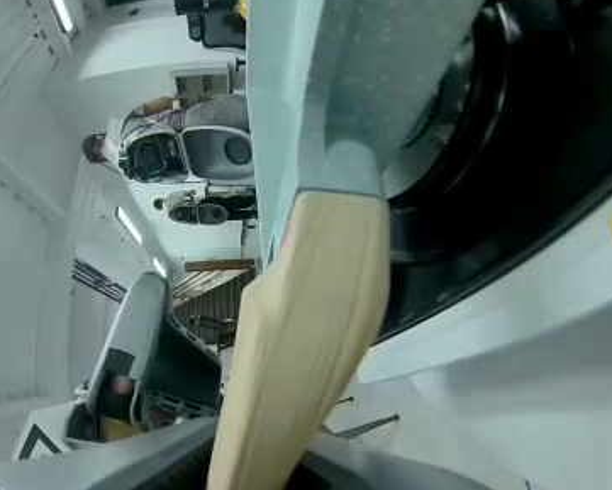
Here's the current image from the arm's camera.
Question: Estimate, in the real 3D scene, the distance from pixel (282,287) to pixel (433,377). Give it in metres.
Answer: 0.221 m.

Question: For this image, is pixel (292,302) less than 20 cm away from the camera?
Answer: Yes.

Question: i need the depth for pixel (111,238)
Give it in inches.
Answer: 140.6 in.

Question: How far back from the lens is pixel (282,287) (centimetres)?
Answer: 6.5 cm.

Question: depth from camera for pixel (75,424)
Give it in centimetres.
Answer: 8.8 cm.

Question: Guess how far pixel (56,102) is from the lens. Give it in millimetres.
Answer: 1987 mm.

